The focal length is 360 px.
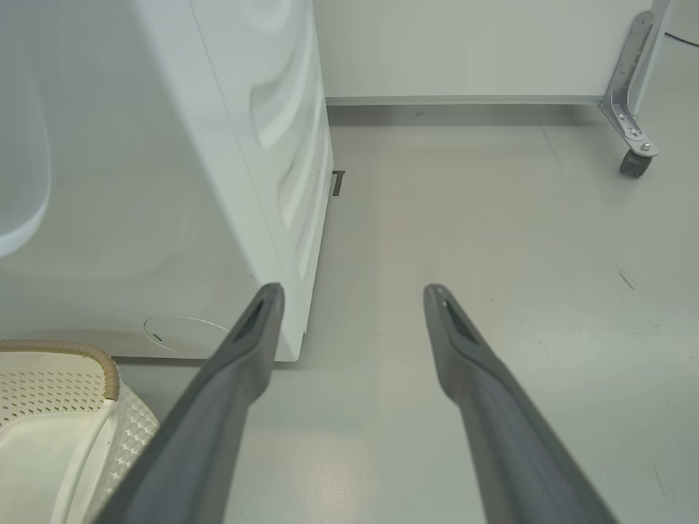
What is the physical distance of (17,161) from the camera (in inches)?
9.17

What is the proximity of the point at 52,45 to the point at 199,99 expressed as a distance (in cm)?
7.2

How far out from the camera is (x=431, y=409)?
1.336 ft

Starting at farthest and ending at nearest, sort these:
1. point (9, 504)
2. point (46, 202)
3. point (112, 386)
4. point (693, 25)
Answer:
1. point (693, 25)
2. point (9, 504)
3. point (112, 386)
4. point (46, 202)

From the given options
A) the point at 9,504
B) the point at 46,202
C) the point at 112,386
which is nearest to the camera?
the point at 46,202

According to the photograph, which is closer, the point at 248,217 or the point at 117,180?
the point at 117,180

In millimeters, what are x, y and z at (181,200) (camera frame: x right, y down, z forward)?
(-112, -41, 234)

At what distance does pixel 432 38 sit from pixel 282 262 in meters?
0.565

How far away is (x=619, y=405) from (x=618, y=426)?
26mm

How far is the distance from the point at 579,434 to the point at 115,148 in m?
0.493

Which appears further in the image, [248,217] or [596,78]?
[596,78]

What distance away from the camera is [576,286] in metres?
0.507

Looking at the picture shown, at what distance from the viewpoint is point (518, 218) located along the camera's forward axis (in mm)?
603

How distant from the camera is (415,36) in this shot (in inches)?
26.26

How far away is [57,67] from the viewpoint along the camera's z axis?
16.8cm

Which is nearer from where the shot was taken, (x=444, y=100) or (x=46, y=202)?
(x=46, y=202)

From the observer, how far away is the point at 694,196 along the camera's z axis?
608 millimetres

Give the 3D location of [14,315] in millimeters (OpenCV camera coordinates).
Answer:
(-376, 60, 376)

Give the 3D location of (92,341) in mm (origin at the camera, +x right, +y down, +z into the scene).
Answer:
(-309, 96, 413)

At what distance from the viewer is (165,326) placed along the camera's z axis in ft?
1.217

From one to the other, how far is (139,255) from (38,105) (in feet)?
0.417

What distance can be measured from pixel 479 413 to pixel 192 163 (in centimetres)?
20.6

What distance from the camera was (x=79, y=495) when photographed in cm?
25.0
